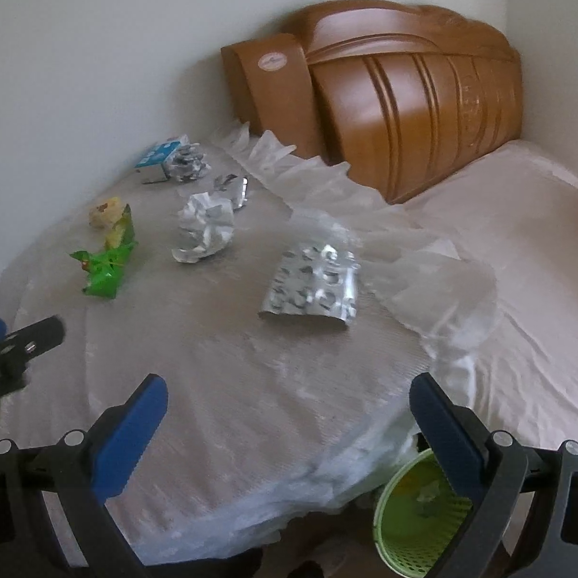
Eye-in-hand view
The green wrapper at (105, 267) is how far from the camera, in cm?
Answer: 27.9 centimetres, roughly.
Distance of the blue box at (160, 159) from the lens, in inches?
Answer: It's roughly 16.9 inches from the lens.
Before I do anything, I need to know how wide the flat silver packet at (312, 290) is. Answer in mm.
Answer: It measures about 70 millimetres.
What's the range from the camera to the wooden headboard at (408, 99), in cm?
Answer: It's 55.9 centimetres away.
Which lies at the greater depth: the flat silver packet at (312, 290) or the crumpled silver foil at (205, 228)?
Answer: The crumpled silver foil is the farther one.
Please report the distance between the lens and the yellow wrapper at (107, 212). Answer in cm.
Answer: About 39.3 centimetres.
